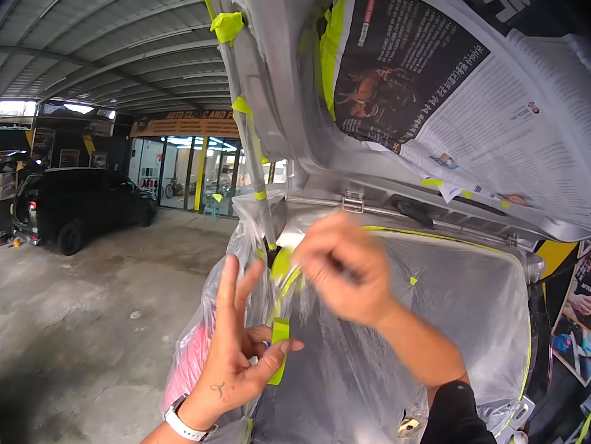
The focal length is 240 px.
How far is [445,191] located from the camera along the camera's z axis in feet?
1.609

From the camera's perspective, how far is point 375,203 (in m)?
0.659

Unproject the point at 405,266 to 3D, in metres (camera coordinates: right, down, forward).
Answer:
(0.305, 0.117, 0.596)

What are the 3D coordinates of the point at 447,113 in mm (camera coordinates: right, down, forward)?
(220, -159, 267)

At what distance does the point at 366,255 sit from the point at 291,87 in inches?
7.64

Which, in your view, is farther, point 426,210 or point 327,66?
point 426,210

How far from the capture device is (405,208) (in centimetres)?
62.4

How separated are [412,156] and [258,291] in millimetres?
437

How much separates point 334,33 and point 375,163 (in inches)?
11.31

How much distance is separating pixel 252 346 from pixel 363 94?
0.386 metres

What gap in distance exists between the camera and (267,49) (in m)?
0.185

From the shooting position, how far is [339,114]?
369mm

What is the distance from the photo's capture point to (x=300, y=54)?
0.206 m

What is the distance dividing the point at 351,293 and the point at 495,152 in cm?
30.0

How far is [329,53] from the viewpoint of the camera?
0.253 metres

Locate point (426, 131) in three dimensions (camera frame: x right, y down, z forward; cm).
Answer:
(21.5, -15.1, 32.9)

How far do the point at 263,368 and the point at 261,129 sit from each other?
35.3 cm

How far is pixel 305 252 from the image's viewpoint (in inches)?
8.24

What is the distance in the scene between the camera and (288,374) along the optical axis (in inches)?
20.09
